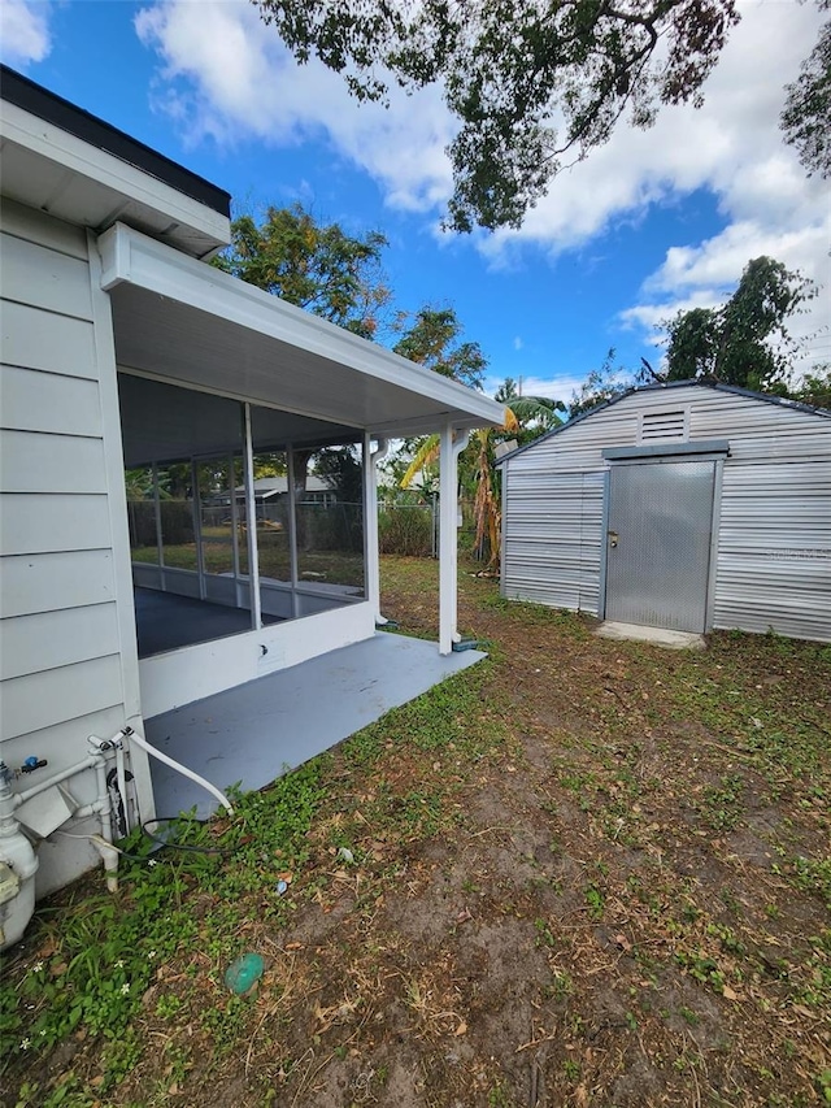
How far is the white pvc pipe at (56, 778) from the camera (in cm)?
168.1
